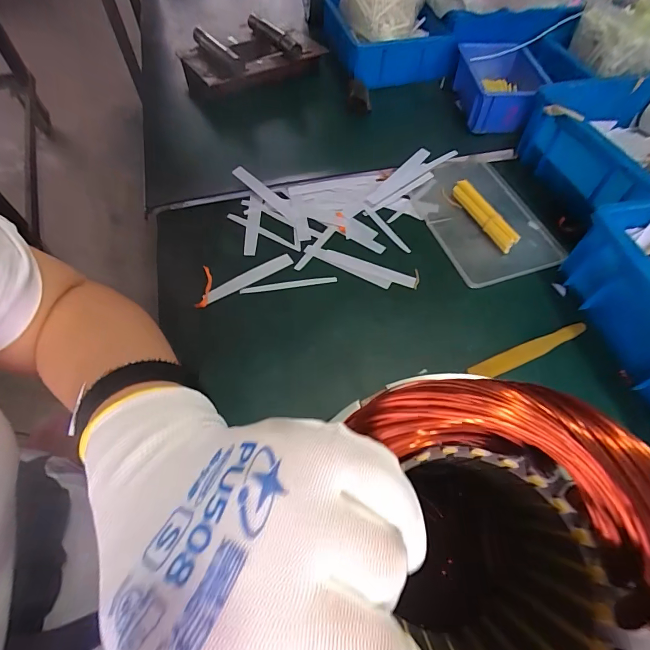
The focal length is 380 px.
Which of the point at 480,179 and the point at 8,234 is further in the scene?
the point at 480,179

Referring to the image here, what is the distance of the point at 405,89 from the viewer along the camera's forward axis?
1.895 ft

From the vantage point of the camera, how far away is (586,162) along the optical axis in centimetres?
39.4

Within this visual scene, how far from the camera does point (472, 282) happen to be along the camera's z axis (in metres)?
0.387

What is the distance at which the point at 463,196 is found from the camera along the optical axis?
430 mm

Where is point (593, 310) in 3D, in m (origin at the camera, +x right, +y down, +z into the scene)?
(0.252, -0.014, 0.355)

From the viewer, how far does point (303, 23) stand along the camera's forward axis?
71.9cm

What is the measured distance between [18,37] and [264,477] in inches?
104.67

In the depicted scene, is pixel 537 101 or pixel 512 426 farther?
pixel 537 101

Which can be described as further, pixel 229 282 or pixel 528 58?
pixel 528 58

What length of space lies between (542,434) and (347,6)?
0.691 metres

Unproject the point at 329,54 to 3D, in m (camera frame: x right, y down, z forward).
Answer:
(0.007, -0.414, 0.574)

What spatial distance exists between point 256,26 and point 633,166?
0.577 meters

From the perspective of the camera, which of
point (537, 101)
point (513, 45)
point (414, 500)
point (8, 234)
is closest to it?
point (414, 500)

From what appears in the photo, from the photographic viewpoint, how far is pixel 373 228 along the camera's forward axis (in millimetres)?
425

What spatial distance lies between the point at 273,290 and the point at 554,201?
341 millimetres

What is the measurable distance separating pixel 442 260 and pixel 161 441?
0.330 m

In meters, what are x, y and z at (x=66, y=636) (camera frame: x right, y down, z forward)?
(-0.175, 0.211, 0.257)

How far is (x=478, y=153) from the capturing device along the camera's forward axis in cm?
48.3

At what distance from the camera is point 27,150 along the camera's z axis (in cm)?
189.5

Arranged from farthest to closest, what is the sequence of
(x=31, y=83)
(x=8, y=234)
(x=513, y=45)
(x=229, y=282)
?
(x=31, y=83) > (x=513, y=45) > (x=229, y=282) > (x=8, y=234)

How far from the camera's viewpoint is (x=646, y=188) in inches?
13.33

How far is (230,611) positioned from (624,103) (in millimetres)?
648
